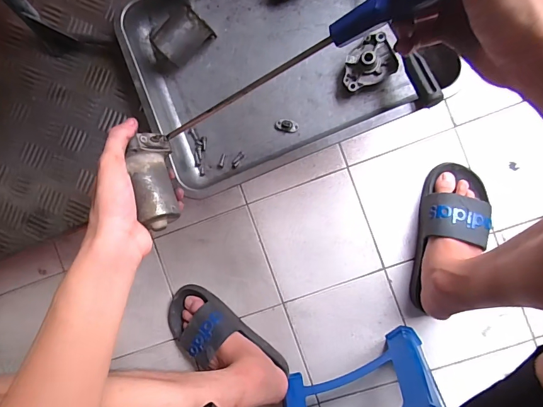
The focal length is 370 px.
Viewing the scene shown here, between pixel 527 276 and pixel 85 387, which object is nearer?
pixel 85 387

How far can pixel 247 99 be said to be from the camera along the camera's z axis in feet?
1.701

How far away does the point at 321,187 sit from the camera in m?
0.692

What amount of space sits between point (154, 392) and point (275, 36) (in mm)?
486

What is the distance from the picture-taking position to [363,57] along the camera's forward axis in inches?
17.94

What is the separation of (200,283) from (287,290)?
0.169m

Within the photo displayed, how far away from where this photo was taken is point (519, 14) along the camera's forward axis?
0.633ft

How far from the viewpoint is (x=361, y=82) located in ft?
1.551

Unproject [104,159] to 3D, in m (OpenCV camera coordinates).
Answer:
(-0.149, -0.040, 0.332)

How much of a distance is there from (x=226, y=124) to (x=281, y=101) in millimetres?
84

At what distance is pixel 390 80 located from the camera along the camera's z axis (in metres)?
0.489

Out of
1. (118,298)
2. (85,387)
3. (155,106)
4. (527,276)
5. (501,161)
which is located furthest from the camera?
(501,161)

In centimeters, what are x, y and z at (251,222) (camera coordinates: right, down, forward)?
(-3.8, 3.7, 70.9)

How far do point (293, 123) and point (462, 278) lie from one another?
1.068 ft

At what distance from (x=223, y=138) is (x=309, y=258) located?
0.297m

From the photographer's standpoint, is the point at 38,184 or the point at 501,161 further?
the point at 501,161

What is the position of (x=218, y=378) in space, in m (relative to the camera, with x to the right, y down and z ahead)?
(-0.082, 0.268, 0.570)

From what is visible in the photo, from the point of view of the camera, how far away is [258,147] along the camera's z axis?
0.509 m

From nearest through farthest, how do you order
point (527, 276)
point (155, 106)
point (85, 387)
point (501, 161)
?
point (85, 387)
point (527, 276)
point (155, 106)
point (501, 161)

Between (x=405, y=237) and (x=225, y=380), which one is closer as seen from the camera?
(x=225, y=380)

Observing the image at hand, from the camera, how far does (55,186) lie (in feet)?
1.848

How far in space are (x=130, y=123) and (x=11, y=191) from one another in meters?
0.346

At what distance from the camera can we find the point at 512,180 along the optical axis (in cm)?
65.8
